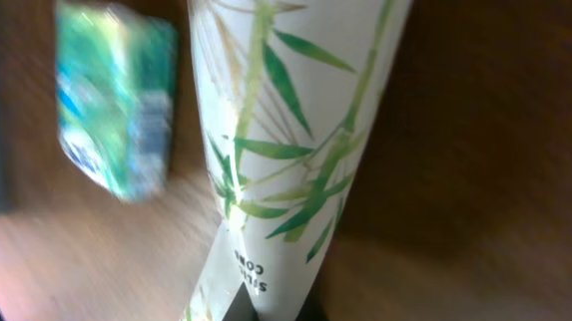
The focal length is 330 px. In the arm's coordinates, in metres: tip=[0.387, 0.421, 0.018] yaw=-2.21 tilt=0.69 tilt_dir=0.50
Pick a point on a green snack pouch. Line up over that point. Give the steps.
Green snack pouch: pixel (115, 44)
Where the gripper would land: (322, 264)
Gap right in the image ≈ -0.077 m
Gap up in the image ≈ 0.081 m
Image right, in the arm's axes = (cos(yaw), sin(yaw)) = (cos(-2.21), sin(-2.21)) = (-0.597, -0.803)
Image up, in the arm's axes = (-sin(yaw), cos(yaw)) = (0.803, -0.597)
Move = gap right · image right + gap up · image up = -0.077 · (-0.597, -0.803) + 0.081 · (0.803, -0.597) = (0.111, 0.013) m
New position = tip + move = (0.387, 0.421) + (0.111, 0.013) = (0.498, 0.434) m
Distance to move = √(0.111² + 0.013²) = 0.112 m
Lined up already (within 0.02 m)? 0.112 ≥ 0.02, so no
